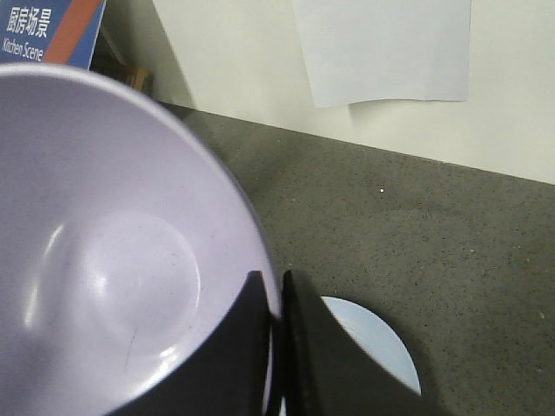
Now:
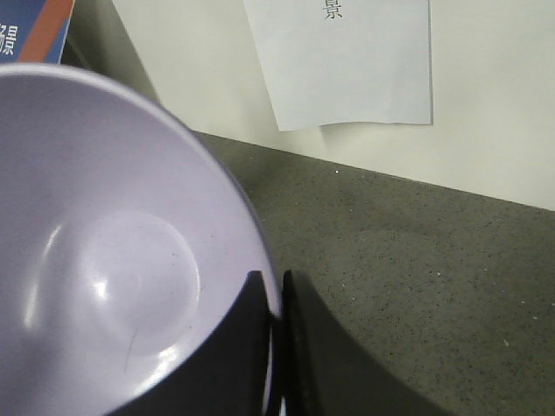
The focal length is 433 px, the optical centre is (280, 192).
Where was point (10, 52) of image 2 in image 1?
[43, 35]
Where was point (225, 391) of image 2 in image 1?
on the gripper
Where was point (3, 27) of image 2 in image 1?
[36, 10]
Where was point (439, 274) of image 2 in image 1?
[472, 251]
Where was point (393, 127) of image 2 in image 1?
[426, 108]
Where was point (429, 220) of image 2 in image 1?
[461, 200]
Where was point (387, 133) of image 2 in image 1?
[419, 114]
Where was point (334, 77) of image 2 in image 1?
[370, 57]
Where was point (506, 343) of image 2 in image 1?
[542, 316]
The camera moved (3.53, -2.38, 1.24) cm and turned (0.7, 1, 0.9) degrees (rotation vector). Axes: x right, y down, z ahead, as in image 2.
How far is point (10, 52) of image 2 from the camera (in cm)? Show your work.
In image 1: (43, 35)
Lens distortion: small
Corrected for the turn = (43, 35) rotated by (-0.7, -1, -0.9) degrees = (32, 43)
Disparity in x = 32 - 10 = 22 px
Pixels from centre = 32 - 280 = -248 px
Depth = (focal length * move right - pixels from centre * move ahead) / disparity = (433 * 3.53 - (-248) * 1.24) / 22 = (1528.49 - (-307.52)) / 22 = 1836.01 / 22 = 83.5 cm
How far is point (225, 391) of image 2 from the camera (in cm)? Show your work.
In image 1: it moves with the camera, so can't triangulate
Estimated depth: about 6.4 cm
